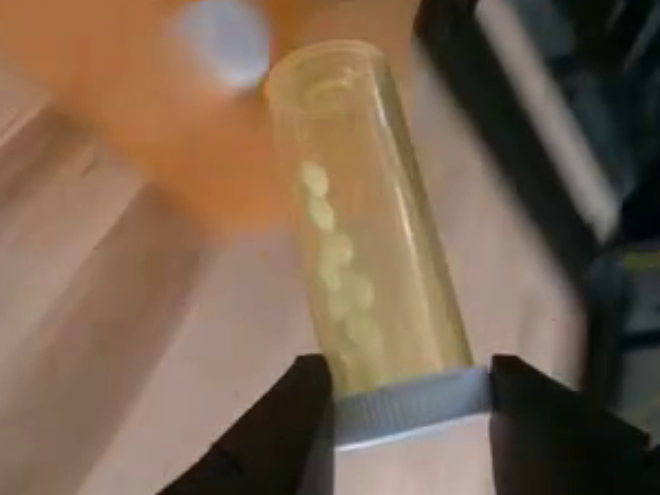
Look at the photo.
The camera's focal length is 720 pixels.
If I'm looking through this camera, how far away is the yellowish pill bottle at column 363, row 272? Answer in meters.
0.106 m.
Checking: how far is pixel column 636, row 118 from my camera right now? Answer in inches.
124.0 in.
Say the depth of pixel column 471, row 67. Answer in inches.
19.7 in.
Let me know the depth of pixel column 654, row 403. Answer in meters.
3.322 m.
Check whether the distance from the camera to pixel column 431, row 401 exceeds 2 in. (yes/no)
Yes.
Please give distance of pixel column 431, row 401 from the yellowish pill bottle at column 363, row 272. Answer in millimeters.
22 mm.
